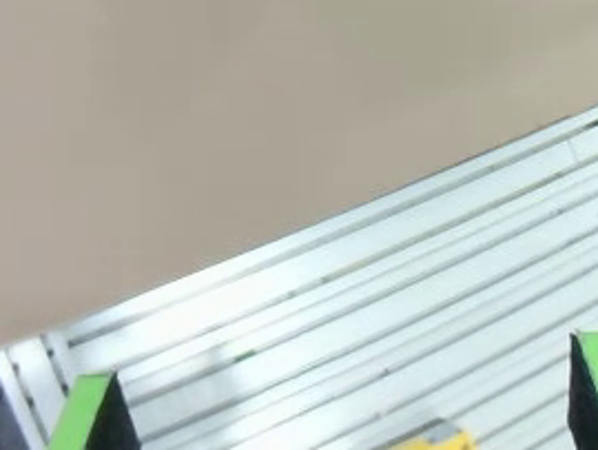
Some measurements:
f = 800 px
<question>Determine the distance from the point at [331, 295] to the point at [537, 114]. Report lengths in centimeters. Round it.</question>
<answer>22</answer>
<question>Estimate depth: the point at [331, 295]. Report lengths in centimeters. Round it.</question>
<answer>66</answer>
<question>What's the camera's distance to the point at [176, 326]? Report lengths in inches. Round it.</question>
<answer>25</answer>
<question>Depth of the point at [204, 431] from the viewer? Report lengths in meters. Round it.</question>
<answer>0.63</answer>
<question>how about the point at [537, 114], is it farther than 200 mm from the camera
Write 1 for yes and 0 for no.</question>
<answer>1</answer>
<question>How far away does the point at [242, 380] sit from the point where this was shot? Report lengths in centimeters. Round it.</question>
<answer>64</answer>
